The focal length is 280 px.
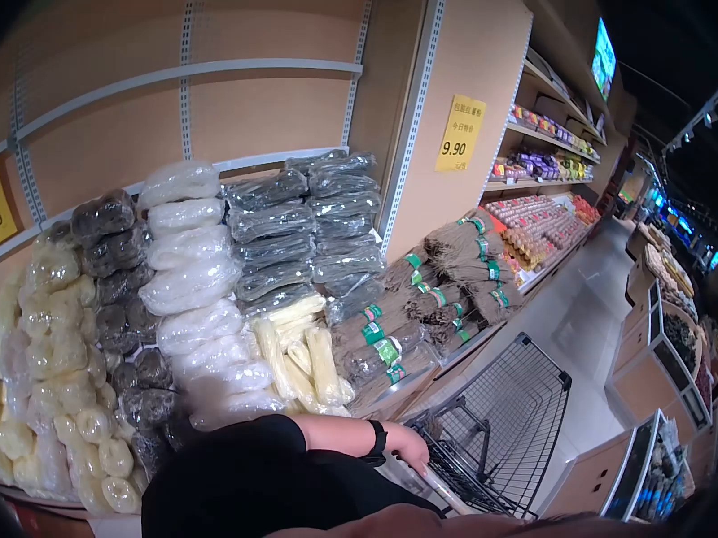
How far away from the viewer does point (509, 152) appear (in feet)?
5.885

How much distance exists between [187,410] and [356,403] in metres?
0.474

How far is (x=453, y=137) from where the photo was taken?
86.2 cm

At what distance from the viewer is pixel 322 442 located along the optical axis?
0.386 meters

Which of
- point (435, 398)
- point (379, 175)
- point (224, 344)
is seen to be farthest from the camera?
point (435, 398)

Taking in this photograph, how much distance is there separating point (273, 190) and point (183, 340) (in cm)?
48.2

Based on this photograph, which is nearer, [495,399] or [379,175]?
[379,175]

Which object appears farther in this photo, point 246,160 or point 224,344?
point 246,160

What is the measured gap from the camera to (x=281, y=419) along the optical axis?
14.48 inches

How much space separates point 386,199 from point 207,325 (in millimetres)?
700

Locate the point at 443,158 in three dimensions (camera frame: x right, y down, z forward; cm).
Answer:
(30.8, -39.9, 90.6)

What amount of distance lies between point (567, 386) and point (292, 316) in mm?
1165

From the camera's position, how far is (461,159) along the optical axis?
97.1cm

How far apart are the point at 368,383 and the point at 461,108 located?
38.14 inches

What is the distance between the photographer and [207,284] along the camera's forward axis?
1.910 feet

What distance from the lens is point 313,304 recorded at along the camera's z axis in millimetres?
826

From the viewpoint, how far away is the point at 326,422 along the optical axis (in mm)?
413

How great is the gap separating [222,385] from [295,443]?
11.62 inches

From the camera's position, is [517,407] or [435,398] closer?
[517,407]

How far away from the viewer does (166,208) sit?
0.615 meters

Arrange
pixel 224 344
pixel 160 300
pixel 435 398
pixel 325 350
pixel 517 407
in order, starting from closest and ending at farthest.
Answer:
1. pixel 160 300
2. pixel 224 344
3. pixel 325 350
4. pixel 517 407
5. pixel 435 398

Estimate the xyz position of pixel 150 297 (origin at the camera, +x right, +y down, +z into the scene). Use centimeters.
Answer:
(-49.4, 6.7, 51.3)

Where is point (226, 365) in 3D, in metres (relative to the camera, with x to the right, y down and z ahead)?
(-0.338, 0.248, 0.619)
